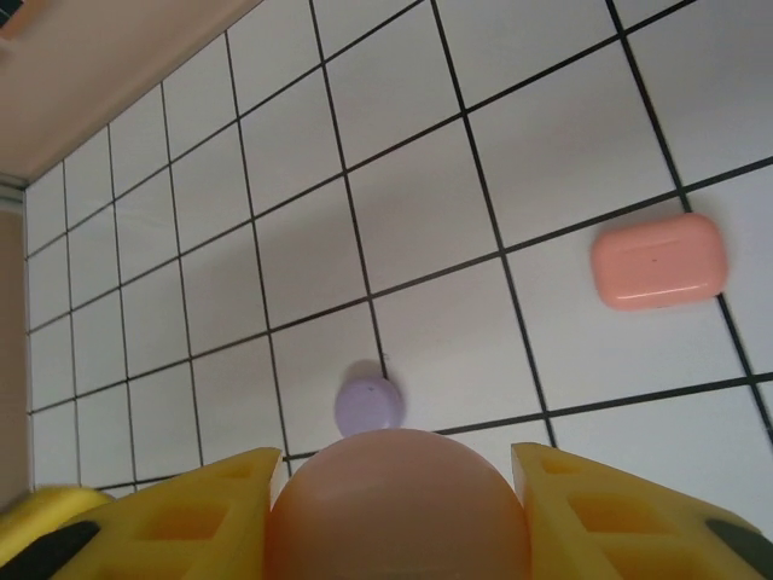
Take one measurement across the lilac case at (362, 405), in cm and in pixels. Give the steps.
Actual size ≈ 4.7 cm
Endpoints: (334, 411), (402, 398)
Apparent size = √((402 - 334)² + (411 - 398)²) = 69 px
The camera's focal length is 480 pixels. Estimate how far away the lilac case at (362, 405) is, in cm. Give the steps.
Distance from the camera = focal length × actual size / apparent size = 480 × 4.7 / 69 = 32.7 cm
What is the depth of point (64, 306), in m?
0.56
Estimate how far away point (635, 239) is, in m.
0.24
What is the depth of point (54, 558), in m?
0.06
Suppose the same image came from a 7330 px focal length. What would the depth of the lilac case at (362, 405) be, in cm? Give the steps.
Distance from the camera = focal length × actual size / apparent size = 7330 × 4.7 / 69 = 499.3 cm
